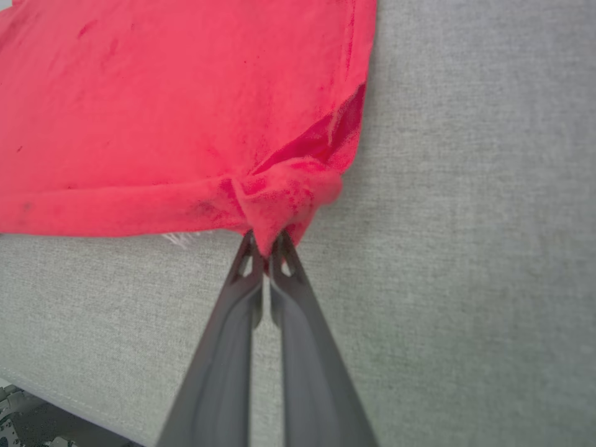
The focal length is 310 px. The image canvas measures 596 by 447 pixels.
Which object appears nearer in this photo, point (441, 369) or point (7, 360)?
point (441, 369)

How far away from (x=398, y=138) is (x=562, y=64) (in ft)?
0.253

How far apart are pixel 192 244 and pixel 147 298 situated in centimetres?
4.0

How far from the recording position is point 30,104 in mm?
220

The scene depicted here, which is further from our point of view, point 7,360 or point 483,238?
point 7,360

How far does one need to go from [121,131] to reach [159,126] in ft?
0.096

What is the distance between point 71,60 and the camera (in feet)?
0.734

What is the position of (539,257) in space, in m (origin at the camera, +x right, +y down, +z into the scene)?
(0.092, 0.013, 0.125)

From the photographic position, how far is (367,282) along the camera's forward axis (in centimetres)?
13.6

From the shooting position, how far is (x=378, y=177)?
143mm

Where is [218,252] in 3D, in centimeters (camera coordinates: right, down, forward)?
(-4.1, 1.5, 15.2)

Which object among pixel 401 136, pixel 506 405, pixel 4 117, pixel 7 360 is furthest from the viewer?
pixel 4 117

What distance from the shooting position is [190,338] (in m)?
0.149

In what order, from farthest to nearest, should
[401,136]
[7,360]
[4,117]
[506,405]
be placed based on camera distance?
[4,117] > [7,360] > [401,136] > [506,405]

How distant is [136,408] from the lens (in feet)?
0.497

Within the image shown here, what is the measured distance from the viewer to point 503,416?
0.117 meters

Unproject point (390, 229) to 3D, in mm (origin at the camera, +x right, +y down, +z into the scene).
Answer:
(40, 2, 138)

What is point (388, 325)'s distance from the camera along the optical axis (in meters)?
0.131

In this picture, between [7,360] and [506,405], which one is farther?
[7,360]

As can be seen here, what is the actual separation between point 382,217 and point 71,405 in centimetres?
20.1

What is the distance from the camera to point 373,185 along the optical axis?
14.3 centimetres

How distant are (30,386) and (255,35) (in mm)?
260

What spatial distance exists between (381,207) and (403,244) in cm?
1.9
